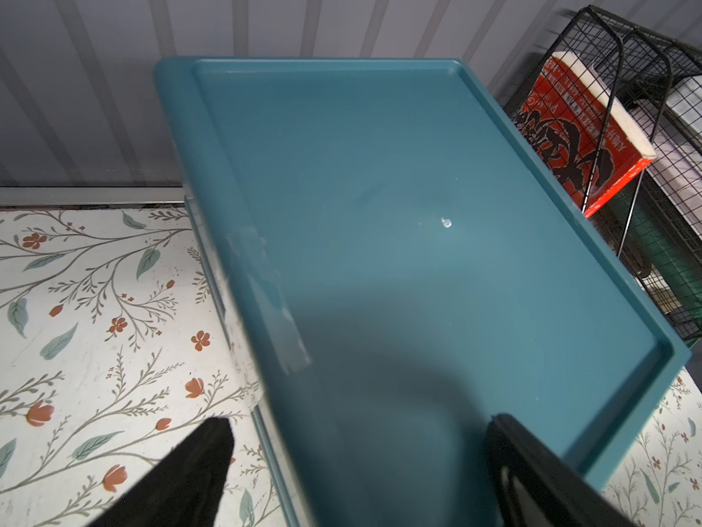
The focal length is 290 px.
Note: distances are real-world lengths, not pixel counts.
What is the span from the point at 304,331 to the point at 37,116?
344 mm

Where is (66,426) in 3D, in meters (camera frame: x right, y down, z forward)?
(-0.221, 0.118, 0.231)

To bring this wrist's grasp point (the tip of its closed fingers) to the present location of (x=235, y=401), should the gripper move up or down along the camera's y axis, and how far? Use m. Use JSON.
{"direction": "down", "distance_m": 0.067}

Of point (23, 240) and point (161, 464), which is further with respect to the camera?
point (23, 240)

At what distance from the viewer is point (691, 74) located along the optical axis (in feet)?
1.20

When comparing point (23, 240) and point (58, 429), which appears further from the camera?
point (23, 240)

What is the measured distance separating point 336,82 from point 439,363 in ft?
0.44

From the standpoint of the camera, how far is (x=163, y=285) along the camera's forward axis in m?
0.29

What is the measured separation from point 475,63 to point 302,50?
0.19 metres

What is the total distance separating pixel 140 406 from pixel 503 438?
0.28m

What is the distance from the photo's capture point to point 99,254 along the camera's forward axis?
0.946 feet

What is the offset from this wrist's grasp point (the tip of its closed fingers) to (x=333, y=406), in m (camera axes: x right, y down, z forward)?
(-0.006, -0.013, -0.013)

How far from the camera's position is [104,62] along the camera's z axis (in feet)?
0.78

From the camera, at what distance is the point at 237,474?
249 millimetres

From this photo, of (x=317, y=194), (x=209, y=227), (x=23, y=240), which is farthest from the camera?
(x=23, y=240)

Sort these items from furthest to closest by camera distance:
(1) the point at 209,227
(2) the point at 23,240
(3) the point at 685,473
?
(3) the point at 685,473, (2) the point at 23,240, (1) the point at 209,227

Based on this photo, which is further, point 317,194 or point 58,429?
point 58,429

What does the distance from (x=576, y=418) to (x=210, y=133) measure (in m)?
0.17

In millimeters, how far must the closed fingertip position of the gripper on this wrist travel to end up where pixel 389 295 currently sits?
43

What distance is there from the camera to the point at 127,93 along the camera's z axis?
264mm

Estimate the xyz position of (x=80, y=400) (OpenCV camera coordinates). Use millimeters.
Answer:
(-218, 104, 239)

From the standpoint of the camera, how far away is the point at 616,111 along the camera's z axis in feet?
0.85

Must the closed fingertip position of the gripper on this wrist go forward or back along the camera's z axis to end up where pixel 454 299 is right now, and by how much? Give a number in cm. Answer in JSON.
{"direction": "forward", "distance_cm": 1.8}

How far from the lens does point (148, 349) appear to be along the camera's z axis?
0.877 ft

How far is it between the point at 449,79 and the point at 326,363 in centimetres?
18.5

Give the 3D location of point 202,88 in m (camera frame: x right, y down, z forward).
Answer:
(-0.061, -0.067, 0.121)

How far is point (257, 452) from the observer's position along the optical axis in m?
0.26
